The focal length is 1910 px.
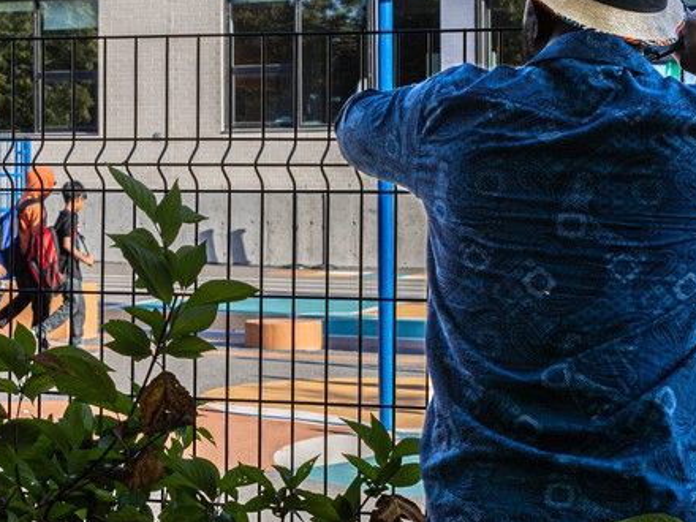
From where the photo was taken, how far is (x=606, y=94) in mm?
2545

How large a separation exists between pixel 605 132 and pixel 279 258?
2297 cm

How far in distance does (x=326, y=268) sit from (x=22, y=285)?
561 cm

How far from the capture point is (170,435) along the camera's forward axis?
308 cm

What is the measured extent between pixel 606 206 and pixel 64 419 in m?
0.95

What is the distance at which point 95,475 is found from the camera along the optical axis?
2.92 metres

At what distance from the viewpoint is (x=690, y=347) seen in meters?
2.58

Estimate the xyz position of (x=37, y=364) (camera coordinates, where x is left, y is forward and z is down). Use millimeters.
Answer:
(483, 2956, 161)

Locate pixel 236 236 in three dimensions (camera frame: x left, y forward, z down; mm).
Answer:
(1290, 22118, -283)

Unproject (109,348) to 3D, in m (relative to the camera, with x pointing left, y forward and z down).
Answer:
(0.38, 3.07, 0.14)

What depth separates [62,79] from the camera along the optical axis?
2956cm

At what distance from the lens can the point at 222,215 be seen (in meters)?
25.1

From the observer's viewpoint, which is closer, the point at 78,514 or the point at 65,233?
the point at 78,514

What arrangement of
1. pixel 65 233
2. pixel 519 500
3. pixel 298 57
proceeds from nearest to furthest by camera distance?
pixel 519 500, pixel 298 57, pixel 65 233

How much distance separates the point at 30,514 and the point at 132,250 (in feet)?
1.45

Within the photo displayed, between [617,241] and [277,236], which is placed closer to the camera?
[617,241]

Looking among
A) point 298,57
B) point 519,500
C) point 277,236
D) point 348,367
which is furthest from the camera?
point 277,236

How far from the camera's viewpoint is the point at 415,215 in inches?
848

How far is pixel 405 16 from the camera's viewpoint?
96.5 ft

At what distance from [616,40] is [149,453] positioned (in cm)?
93

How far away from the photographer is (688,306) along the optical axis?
2.57 meters

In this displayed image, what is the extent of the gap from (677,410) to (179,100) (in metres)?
26.5
